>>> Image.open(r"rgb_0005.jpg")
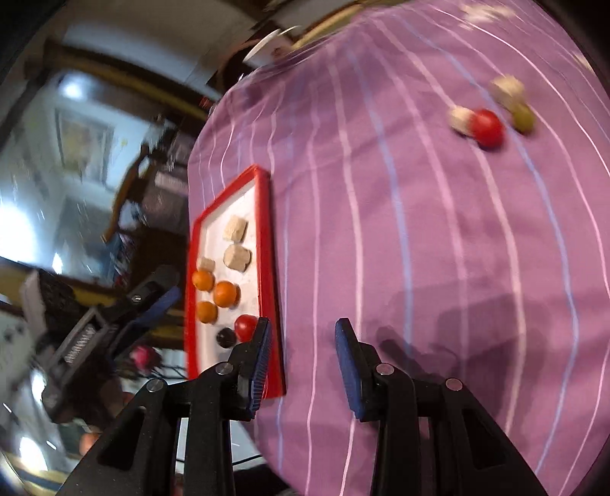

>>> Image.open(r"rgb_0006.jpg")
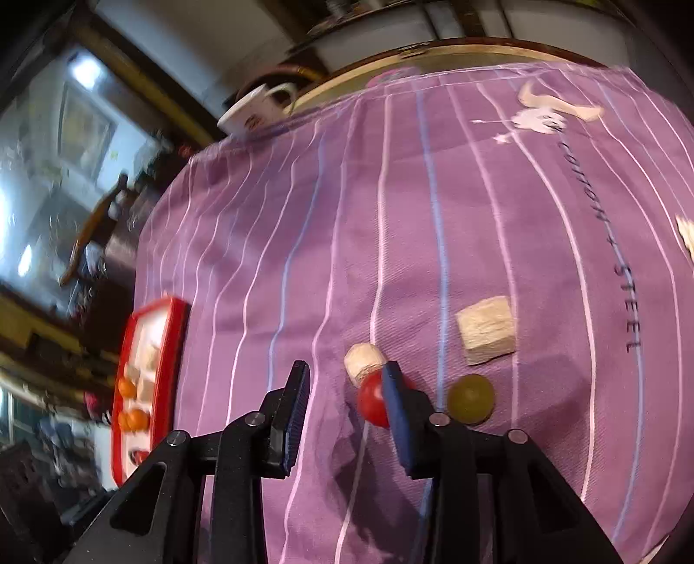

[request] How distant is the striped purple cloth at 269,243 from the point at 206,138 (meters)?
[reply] 1.683
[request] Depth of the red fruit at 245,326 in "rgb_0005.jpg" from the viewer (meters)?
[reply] 0.248
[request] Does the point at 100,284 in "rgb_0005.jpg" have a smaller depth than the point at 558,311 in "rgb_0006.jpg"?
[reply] No
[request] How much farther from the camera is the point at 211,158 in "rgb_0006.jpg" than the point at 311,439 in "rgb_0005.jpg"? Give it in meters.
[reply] 0.198
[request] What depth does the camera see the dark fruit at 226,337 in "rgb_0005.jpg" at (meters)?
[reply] 0.277
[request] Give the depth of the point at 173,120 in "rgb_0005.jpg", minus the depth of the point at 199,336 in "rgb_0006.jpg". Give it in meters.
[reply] 0.954
